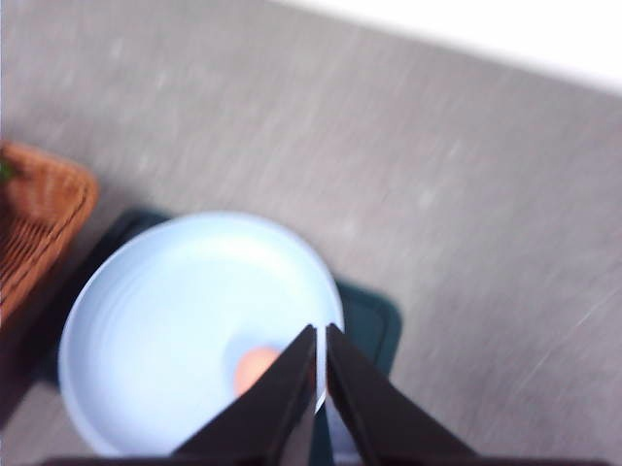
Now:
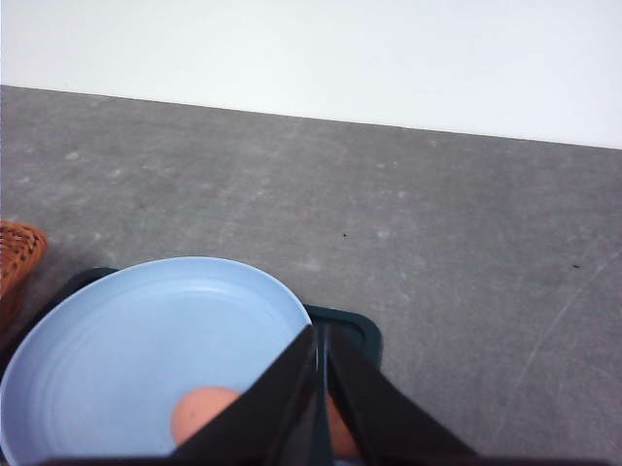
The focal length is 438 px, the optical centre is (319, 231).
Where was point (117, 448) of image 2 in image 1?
[162, 398]
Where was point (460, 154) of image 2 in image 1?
[529, 103]
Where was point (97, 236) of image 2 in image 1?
[142, 166]
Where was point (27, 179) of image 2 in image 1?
[71, 76]
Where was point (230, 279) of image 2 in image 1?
[269, 243]
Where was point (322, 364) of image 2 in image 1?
on the gripper
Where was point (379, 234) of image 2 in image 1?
[421, 200]
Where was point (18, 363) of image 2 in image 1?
[77, 314]
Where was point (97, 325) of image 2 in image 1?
[145, 276]
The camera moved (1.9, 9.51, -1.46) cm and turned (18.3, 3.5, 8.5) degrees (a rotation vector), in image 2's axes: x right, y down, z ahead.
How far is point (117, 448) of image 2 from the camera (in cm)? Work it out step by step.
Match in image 1: (162, 398)
Lens distortion: small
Without the rotation = (162, 398) rotated by (-18.3, -3.5, -8.5) degrees = (138, 627)
Shift in y = 627 − 448 = 179 px
Pixels from centre = 627 − 231 = 396 px
Depth = (focal length × move down − pixels from centre × move ahead) ÷ shift = (438 × 9.51 − 396 × (-1.46)) ÷ 179 = (4165.38 − (-578.16)) ÷ 179 = 4743.54 ÷ 179 = 26.5 cm
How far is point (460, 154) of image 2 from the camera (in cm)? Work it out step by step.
Match in image 1: (529, 103)
Lens distortion: small
Without the rotation = (529, 103) rotated by (-18.3, -3.5, -8.5) degrees = (478, 222)
Shift in y = 222 − 154 = 68 px
Pixels from centre = 222 − 231 = -9 px
Depth = (focal length × move down − pixels from centre × move ahead) ÷ shift = (438 × 9.51 − (-9) × (-1.46)) ÷ 68 = (4165.38 − 13.14) ÷ 68 = 4152.24 ÷ 68 = 61.1 cm
